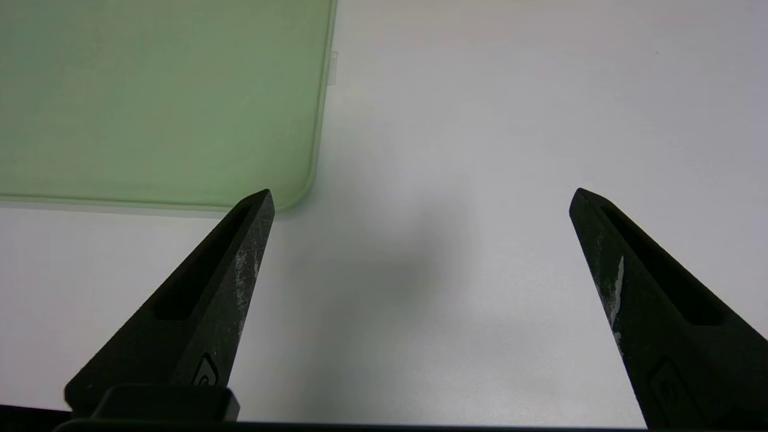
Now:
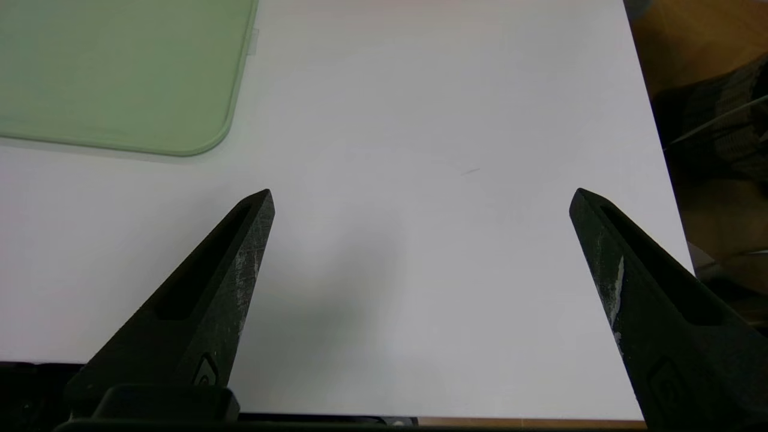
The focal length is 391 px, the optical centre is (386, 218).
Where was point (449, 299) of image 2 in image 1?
[566, 368]
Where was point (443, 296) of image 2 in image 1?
[558, 363]
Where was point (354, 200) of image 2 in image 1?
[451, 249]
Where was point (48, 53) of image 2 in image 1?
[148, 113]
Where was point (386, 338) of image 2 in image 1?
[492, 411]
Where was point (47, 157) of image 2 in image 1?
[157, 222]
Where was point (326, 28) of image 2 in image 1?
[411, 37]
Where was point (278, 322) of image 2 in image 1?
[376, 390]
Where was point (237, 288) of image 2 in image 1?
on the gripper
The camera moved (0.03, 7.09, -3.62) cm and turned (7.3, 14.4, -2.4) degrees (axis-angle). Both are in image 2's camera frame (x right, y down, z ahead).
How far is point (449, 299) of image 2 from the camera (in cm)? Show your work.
In image 1: (566, 368)
Lens distortion: small
Without the rotation = (566, 368) rotated by (-7.3, -14.4, 2.4) degrees = (457, 419)
Parallax in y = 419 - 299 = 120 px
Pixels from centre = 419 - 218 = 201 px
Depth = (focal length * move down - pixels from centre * move ahead) / parallax = (391 * 7.09 - 201 * (-3.62)) / 120 = (2772.19 - (-727.62)) / 120 = 3499.81 / 120 = 29.2 cm
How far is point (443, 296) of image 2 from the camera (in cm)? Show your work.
In image 1: (558, 363)
Lens distortion: small
Without the rotation = (558, 363) rotated by (-7.3, -14.4, 2.4) degrees = (450, 415)
Parallax in y = 415 - 296 = 119 px
Pixels from centre = 415 - 218 = 197 px
Depth = (focal length * move down - pixels from centre * move ahead) / parallax = (391 * 7.09 - 197 * (-3.62)) / 119 = (2772.19 - (-713.14)) / 119 = 3485.33 / 119 = 29.3 cm
